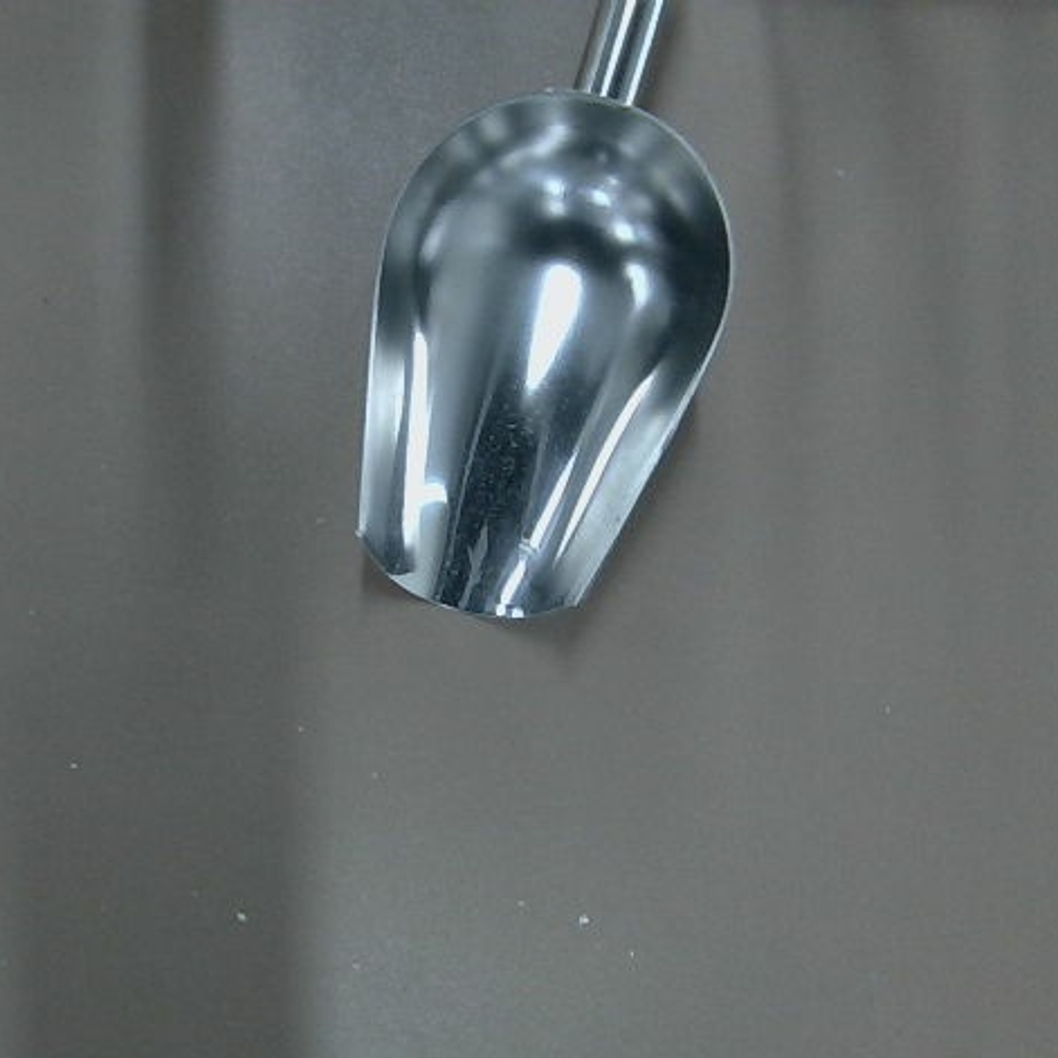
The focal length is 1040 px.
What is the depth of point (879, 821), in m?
0.317
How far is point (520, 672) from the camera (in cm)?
32.0
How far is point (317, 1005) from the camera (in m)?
0.313
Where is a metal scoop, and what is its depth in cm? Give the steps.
Location: (553, 281)
Opposite edges: (512, 616), (580, 74)
Span in pixels = sqrt((580 - 512)**2 + (616 - 74)**2) = 546 px
True span ~ 15.3 cm
Depth = focal length * true span / span in pixels = 1040 * 15.3 / 546 = 29.1 cm
